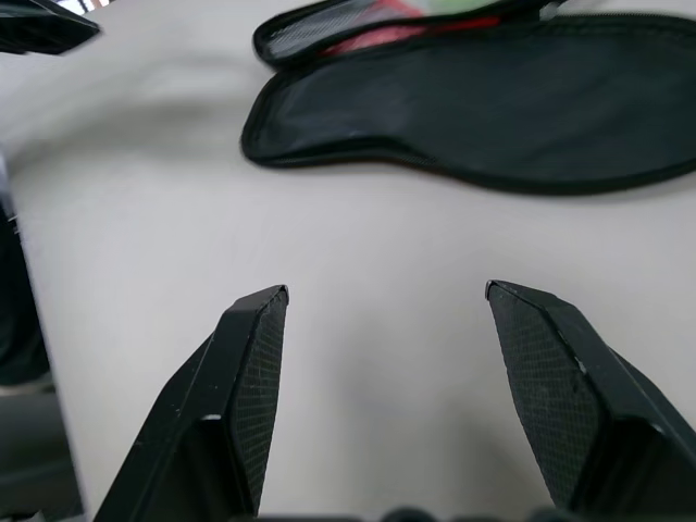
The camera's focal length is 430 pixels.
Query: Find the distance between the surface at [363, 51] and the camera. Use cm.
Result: 29.7 cm
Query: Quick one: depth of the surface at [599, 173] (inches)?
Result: 7.1 in
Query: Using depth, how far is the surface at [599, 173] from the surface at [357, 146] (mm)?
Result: 115 mm
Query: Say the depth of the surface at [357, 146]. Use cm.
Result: 22.9 cm
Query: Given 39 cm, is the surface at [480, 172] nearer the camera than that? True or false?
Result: true
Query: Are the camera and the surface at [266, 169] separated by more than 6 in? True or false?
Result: true
